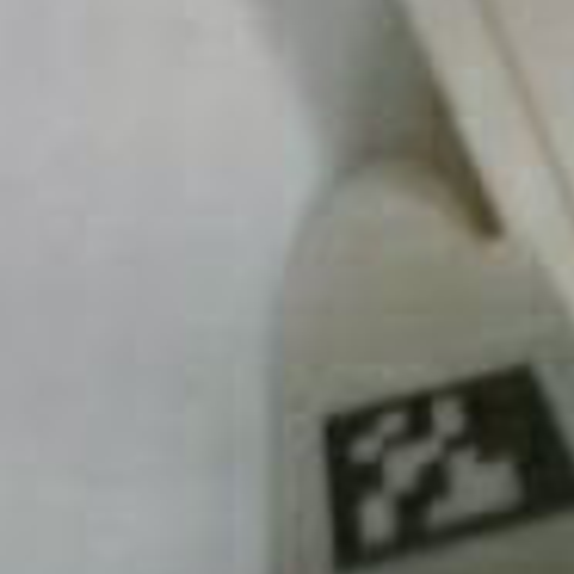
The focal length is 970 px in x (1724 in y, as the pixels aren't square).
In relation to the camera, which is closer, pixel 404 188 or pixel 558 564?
pixel 558 564

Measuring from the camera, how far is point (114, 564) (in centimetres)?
14.5

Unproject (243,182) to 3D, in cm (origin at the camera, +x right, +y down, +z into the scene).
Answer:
(-0.6, -0.8, 13.8)

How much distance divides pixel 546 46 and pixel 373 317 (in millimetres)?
26

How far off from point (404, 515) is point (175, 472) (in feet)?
0.235

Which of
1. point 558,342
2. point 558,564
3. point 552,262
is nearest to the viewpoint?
point 558,564

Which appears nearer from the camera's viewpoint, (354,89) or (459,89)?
(459,89)

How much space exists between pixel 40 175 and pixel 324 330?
46 millimetres

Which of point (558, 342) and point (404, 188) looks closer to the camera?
point (558, 342)

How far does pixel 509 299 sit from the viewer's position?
104mm

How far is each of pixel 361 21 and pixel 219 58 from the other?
2.0 cm

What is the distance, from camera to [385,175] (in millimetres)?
135

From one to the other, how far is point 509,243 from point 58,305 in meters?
0.063

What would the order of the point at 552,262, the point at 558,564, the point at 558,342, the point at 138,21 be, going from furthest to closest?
the point at 138,21
the point at 552,262
the point at 558,342
the point at 558,564

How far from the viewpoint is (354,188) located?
0.135 meters

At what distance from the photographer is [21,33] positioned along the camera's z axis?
13.4 cm

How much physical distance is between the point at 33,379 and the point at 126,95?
0.086ft

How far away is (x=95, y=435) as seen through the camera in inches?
5.61

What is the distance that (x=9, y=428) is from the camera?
14.2cm

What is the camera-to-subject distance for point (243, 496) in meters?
0.144

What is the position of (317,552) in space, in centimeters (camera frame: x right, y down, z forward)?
(0.2, 1.2, 7.6)

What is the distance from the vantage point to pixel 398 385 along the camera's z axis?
95mm

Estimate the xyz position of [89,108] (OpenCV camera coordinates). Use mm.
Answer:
(-26, -13, 136)
